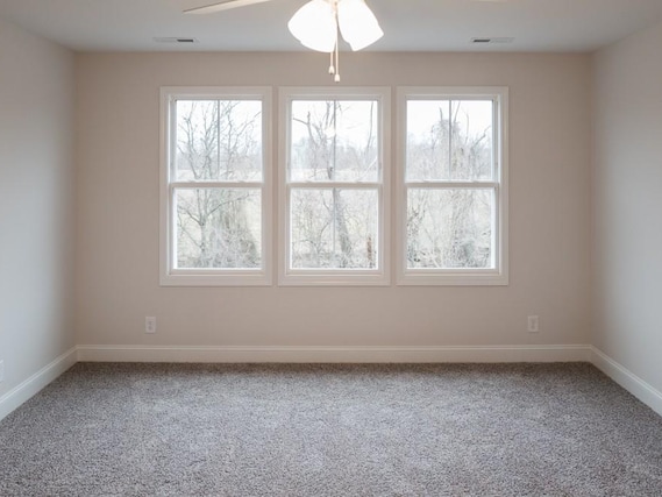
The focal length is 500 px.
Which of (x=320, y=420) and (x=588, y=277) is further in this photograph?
(x=588, y=277)

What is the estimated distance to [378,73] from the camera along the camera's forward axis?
13.5 ft

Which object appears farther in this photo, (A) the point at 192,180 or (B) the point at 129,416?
(A) the point at 192,180

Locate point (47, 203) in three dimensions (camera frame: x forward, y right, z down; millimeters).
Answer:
(3765, -2110, -338)

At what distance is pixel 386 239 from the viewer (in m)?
4.18

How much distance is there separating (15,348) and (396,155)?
3.13 meters

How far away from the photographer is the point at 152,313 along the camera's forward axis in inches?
166

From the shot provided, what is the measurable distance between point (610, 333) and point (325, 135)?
2.78 metres

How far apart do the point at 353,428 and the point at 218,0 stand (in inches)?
109

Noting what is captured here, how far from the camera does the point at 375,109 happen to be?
419 centimetres

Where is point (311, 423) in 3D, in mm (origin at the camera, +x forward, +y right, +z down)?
(3108, -122, 1081)

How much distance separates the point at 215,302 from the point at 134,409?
44.9 inches

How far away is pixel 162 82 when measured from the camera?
413 centimetres

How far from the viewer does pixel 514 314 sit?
4.19 m

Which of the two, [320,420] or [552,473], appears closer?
[552,473]

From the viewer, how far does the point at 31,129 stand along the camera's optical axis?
3.56 meters

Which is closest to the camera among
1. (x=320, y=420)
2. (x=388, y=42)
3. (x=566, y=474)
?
(x=566, y=474)

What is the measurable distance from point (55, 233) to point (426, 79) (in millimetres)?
3178

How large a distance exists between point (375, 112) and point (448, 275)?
1497 millimetres

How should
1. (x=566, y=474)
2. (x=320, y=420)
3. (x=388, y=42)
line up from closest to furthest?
(x=566, y=474)
(x=320, y=420)
(x=388, y=42)

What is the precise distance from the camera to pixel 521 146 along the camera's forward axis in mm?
4117

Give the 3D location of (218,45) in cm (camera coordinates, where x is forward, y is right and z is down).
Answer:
(394, -88, -158)

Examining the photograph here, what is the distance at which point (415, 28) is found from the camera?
138 inches
